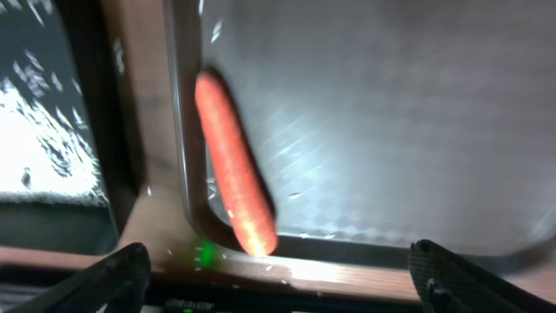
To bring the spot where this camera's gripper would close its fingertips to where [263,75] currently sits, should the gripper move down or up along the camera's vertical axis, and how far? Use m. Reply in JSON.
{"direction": "up", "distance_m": 0.083}

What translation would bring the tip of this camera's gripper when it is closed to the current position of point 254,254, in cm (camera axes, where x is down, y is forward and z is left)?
(4.1, 12.2, 1.9)

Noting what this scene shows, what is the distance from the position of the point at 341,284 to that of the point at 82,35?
0.913 ft

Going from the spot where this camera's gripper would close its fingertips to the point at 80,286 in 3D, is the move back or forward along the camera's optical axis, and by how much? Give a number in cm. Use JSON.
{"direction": "back", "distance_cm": 3.2}

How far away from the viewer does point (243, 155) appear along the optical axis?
7.24 inches

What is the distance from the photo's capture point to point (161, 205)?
0.23m

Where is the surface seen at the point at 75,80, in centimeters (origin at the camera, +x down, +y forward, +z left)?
(-4.0, 14.4, 10.6)

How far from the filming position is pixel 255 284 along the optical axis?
280 mm

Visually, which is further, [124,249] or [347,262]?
[347,262]

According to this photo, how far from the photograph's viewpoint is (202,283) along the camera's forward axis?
0.927 feet

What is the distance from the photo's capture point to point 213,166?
20.4 cm

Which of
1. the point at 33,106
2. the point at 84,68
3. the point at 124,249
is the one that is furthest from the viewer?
the point at 33,106

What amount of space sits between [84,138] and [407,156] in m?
0.23

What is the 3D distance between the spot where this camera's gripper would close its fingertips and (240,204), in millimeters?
101

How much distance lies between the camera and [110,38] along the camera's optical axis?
0.16 meters

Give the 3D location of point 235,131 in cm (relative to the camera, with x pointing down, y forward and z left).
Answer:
(-1.6, 17.7, 2.8)

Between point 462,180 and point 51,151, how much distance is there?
0.30 m

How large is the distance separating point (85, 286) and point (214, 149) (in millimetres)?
118

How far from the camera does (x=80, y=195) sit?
0.744 ft

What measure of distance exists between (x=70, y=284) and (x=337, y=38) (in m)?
0.15

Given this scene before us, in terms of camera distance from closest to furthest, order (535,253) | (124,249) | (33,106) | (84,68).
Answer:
(124,249)
(84,68)
(33,106)
(535,253)

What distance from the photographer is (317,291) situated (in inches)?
11.02

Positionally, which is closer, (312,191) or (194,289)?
(312,191)

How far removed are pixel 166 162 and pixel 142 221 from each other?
0.07m

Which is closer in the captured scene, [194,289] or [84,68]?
[84,68]

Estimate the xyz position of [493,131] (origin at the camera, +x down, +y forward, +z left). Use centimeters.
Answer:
(-1.6, 18.1, -13.7)

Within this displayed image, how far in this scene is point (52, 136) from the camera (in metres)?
0.20
